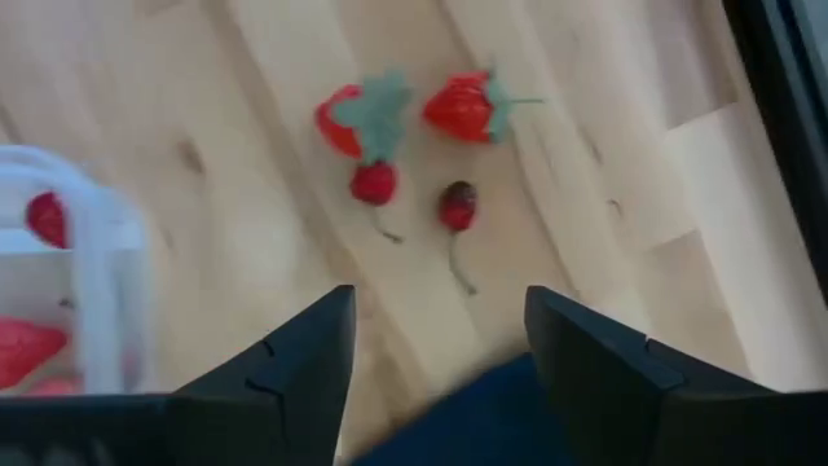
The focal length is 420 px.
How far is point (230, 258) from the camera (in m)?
0.21
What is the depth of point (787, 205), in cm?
22.5
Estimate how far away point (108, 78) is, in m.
0.20
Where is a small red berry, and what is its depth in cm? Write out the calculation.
Location: (375, 184)
Endpoints: (351, 183), (396, 183)
Size in the image = 396 - 351 = 45 px
Physical size ~ 2.1 cm
Distance = focal length * physical size / size in the image = 420 * 2.1 / 45 = 19.6 cm
